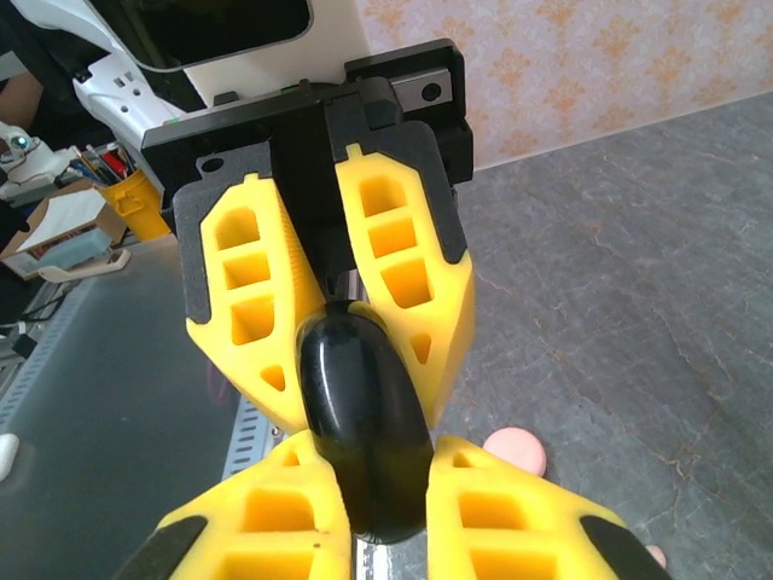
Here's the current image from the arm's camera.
### To point the jaws dead-on at the case, how much should they move horizontally and vertically in the gripper's frame?
The offset is 0.5 cm left and 1.7 cm up.

